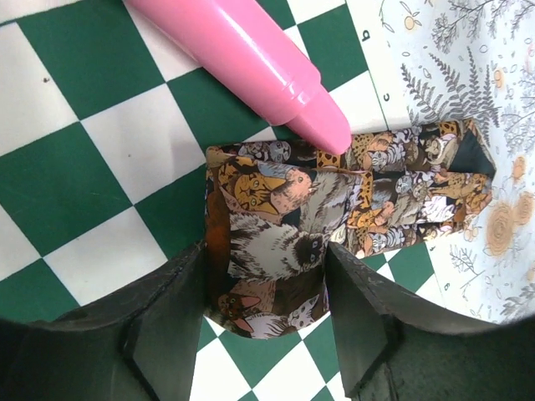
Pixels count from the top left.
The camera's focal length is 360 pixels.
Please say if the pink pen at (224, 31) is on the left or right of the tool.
Left.
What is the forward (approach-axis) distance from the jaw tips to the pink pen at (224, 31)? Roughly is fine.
Roughly 49 mm.
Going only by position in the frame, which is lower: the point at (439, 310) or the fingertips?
The point at (439, 310).
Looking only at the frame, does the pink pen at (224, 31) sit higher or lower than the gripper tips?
Higher.
